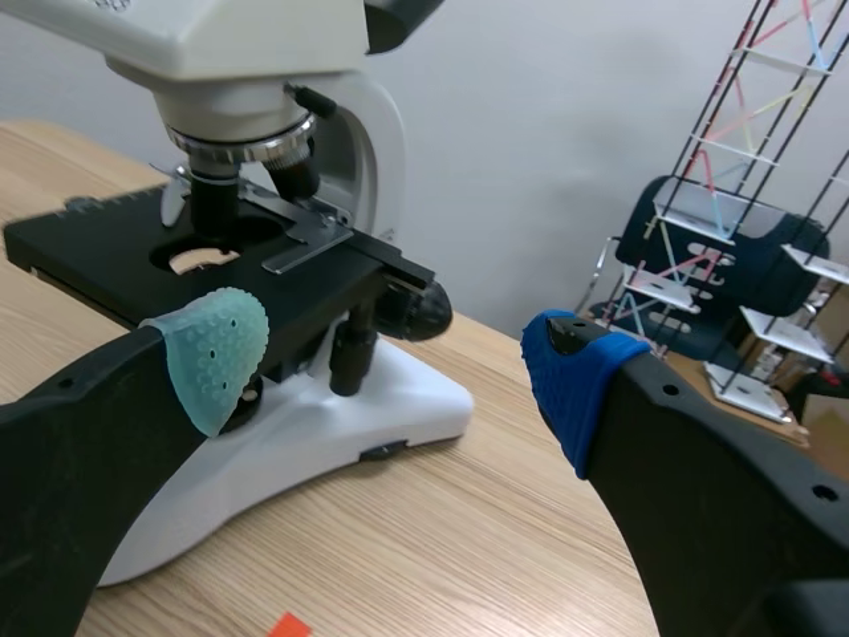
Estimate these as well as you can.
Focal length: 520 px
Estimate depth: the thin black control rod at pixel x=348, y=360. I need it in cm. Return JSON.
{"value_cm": 33.5}

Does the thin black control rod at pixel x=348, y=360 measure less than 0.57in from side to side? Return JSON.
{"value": false}

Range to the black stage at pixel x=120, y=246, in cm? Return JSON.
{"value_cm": 24.3}

